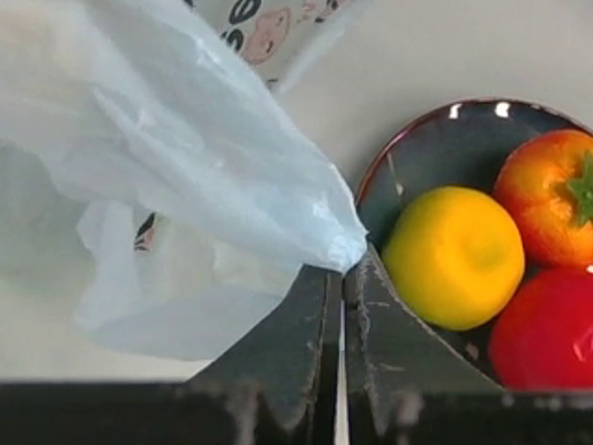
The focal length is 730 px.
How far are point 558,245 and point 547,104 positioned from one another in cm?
13.7

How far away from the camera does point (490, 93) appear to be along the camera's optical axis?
0.468 meters

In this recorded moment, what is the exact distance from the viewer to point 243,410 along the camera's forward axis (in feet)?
0.126

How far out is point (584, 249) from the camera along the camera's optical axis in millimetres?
378

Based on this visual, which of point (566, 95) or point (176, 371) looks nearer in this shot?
point (176, 371)

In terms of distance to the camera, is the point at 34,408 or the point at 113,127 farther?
the point at 113,127

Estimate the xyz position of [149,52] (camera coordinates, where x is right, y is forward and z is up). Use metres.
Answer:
(-0.027, 0.133, 0.031)

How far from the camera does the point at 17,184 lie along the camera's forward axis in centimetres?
37.2

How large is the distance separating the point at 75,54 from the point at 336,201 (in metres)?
0.056

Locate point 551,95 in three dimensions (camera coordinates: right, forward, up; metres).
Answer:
(0.174, 0.478, 0.086)

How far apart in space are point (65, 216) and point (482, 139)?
24.3 centimetres

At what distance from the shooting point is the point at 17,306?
1.216ft

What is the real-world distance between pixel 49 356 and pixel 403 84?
25.8 centimetres

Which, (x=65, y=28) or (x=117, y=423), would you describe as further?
(x=65, y=28)

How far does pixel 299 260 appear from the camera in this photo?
13.1 cm

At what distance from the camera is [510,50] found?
481 millimetres

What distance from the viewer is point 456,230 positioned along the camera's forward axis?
0.364 metres

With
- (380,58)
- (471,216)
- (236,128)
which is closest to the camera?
(236,128)

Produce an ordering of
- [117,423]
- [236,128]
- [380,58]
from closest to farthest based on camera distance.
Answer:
[117,423], [236,128], [380,58]

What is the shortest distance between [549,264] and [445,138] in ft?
0.318

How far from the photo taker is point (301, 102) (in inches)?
17.16

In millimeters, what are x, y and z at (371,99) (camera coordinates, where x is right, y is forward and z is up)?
(47, 447, 77)
